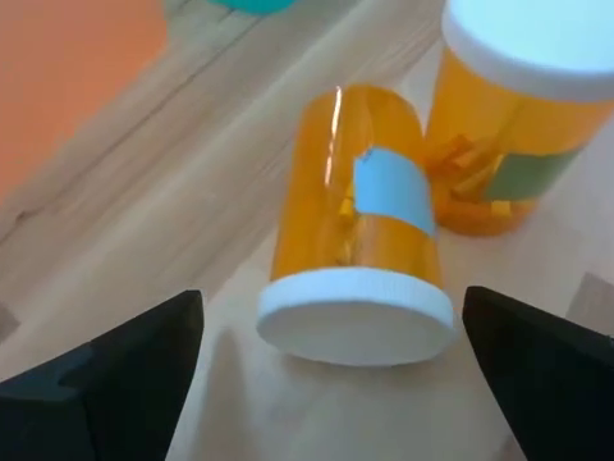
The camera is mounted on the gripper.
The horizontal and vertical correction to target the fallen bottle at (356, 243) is 0.00 metres to the right and 0.02 metres up.
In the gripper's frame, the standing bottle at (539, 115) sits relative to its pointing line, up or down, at 0.05 metres up.
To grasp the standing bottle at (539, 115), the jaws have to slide right.
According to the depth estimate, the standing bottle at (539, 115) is 0.09 metres from the camera.
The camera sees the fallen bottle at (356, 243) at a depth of 0.09 metres.
